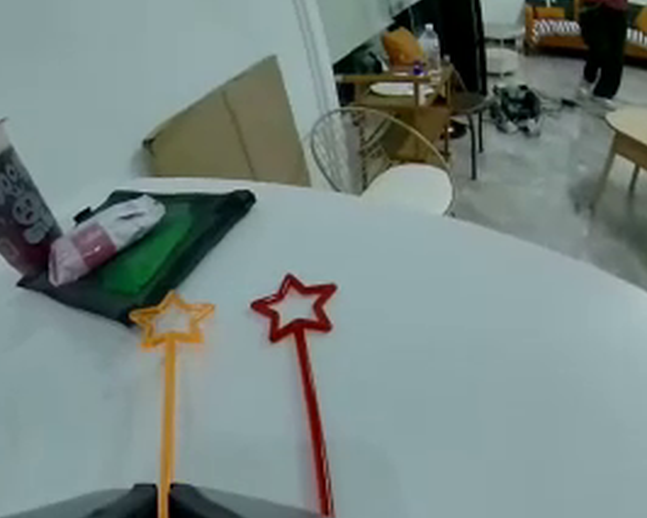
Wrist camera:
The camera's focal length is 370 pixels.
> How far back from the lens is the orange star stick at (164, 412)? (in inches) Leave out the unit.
6
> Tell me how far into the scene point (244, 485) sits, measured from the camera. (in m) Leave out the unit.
0.12
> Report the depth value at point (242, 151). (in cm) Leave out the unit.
99
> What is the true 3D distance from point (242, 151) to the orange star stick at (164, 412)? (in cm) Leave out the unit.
92
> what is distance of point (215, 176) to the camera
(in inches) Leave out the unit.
35
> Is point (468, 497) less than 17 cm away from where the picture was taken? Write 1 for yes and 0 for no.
1
